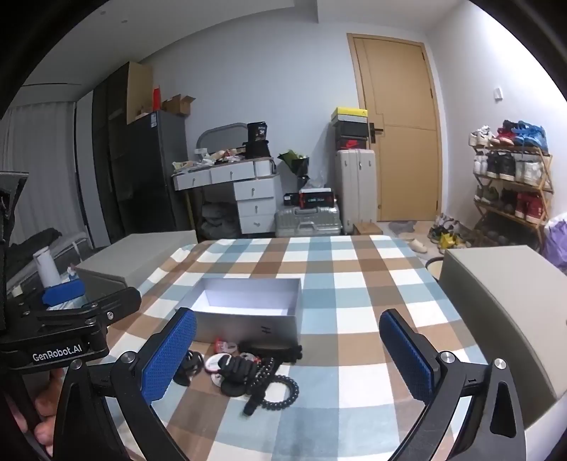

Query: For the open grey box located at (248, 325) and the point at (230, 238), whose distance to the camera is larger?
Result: The point at (230, 238).
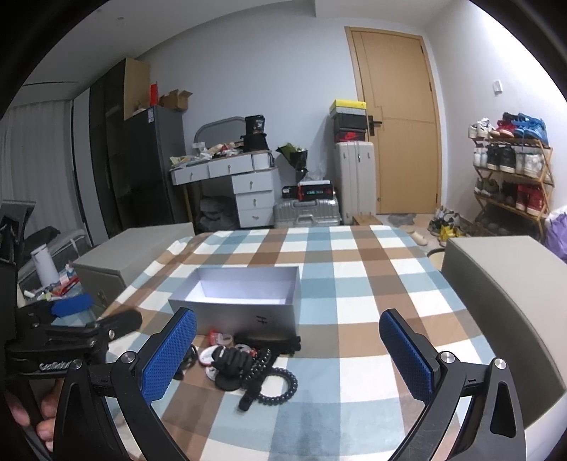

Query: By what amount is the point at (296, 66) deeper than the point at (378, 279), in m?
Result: 1.24 m.
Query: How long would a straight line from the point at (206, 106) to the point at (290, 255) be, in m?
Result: 2.20 m.
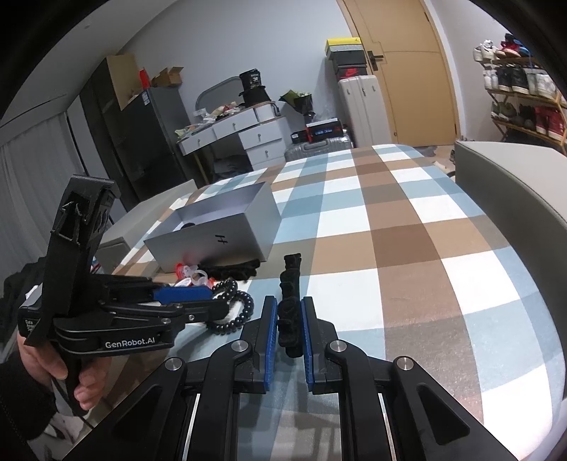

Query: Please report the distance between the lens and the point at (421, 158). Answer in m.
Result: 0.37 m.
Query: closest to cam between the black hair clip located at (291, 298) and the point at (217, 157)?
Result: The black hair clip located at (291, 298).
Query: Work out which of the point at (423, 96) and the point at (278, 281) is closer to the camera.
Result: The point at (278, 281).
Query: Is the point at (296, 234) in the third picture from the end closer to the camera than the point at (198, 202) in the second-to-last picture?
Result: Yep.
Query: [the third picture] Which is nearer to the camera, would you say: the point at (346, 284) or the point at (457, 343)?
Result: The point at (457, 343).
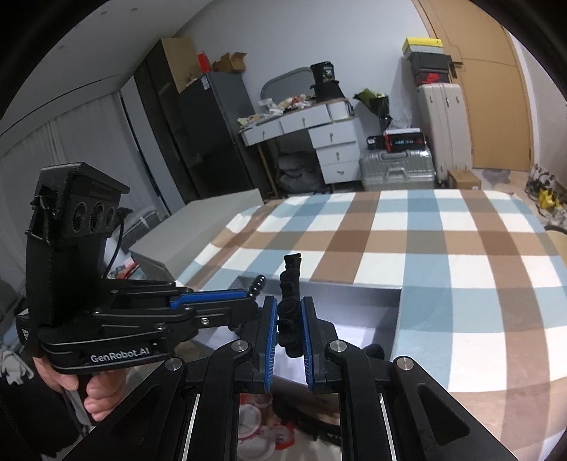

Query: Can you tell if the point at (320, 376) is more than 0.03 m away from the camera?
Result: Yep.
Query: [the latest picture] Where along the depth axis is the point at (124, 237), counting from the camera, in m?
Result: 1.28 m.
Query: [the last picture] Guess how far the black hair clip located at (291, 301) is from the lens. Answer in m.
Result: 0.12 m.
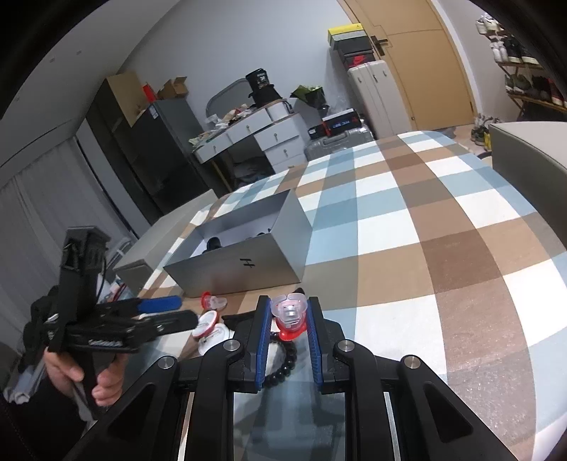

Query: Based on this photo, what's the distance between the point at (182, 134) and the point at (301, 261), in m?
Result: 2.13 m.
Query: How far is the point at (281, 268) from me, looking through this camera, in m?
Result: 0.21 m.
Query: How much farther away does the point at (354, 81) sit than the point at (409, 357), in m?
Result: 1.05 m.
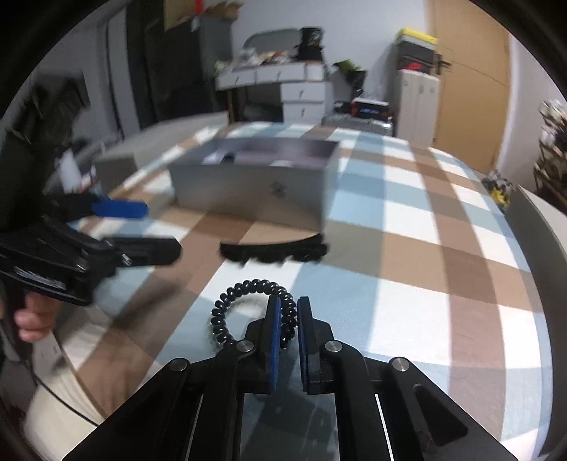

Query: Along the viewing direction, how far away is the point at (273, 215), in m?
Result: 0.21 m.
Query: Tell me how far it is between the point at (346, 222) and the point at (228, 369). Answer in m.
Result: 0.18 m.
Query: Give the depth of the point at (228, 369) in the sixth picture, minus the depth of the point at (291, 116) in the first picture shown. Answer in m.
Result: -1.80 m.
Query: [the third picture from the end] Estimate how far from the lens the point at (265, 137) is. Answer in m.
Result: 1.63 m.
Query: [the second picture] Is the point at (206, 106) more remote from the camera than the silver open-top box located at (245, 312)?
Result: Yep.
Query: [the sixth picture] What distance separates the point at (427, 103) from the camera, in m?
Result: 1.01 m.
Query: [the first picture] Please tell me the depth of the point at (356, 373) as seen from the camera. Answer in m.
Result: 0.23 m.
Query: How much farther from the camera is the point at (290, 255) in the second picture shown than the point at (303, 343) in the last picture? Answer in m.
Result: 0.43 m.
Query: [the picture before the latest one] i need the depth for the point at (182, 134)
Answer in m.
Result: 1.73 m.
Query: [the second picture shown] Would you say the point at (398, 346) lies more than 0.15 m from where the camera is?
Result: Nope.
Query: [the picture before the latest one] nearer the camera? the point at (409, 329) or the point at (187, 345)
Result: The point at (409, 329).
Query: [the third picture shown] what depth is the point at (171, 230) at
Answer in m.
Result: 0.33 m.
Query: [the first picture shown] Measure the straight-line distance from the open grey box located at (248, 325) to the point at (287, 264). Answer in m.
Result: 0.27 m.
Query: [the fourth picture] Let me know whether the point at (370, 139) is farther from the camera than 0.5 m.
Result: Yep.
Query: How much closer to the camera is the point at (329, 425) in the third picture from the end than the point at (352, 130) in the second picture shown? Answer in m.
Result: 1.39 m.
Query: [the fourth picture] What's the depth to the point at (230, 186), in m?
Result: 2.10 m.
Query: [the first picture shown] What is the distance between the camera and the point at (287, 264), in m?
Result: 0.53 m.
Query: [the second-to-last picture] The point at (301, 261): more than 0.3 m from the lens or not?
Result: Nope.
